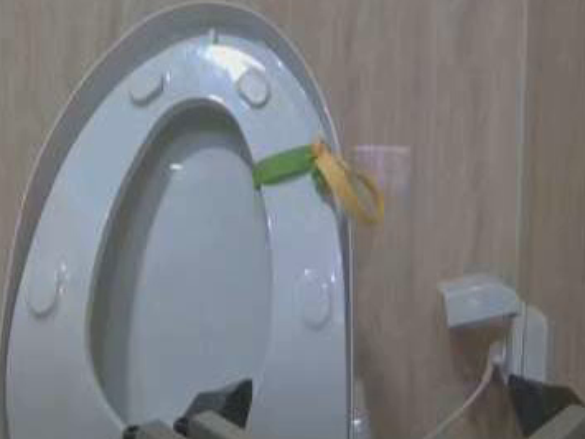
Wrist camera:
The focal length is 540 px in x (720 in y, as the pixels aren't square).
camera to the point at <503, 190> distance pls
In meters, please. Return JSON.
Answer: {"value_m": 0.863}
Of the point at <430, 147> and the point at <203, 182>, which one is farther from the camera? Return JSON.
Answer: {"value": "point at <430, 147>"}
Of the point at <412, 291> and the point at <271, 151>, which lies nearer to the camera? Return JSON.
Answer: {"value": "point at <271, 151>"}
